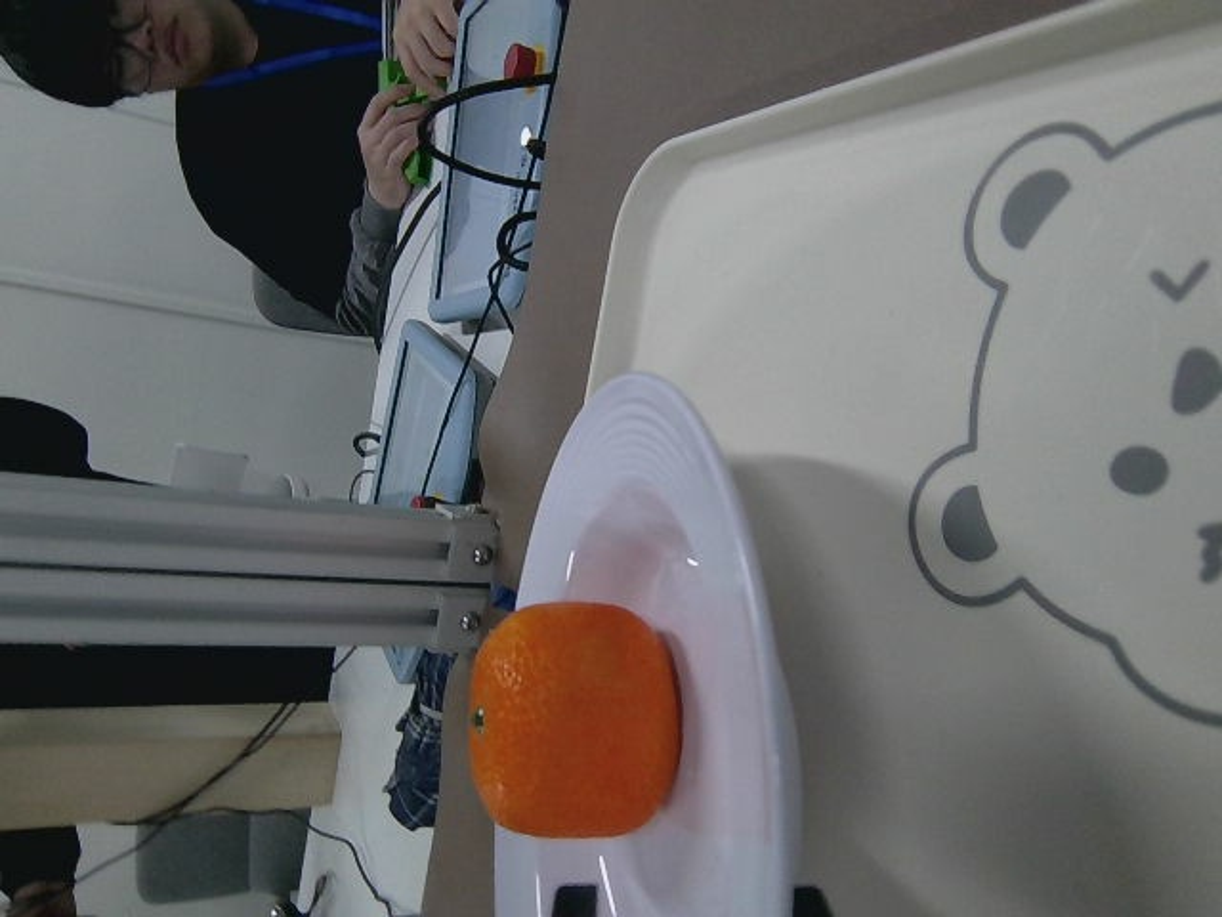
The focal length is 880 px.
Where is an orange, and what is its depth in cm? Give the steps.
Position in the image: (575, 734)
Endpoints: (574, 602), (574, 835)
Size in the image = 835 - 602 = 233 px
Actual size ≈ 5.6 cm
Depth = focal length * actual size / size in the image = 880 * 5.6 / 233 = 21.2 cm
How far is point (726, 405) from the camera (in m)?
0.277
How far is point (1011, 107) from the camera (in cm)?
19.6
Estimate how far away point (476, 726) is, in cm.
22.1
